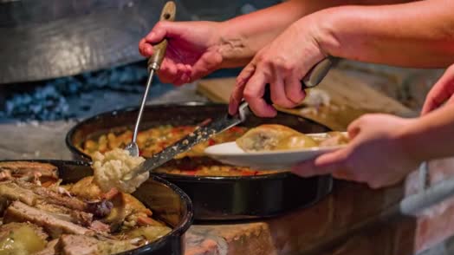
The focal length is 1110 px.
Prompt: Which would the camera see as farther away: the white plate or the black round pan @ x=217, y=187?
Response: the black round pan

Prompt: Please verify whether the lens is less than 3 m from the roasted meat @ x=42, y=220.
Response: yes

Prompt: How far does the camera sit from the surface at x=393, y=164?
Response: about 1.36 m

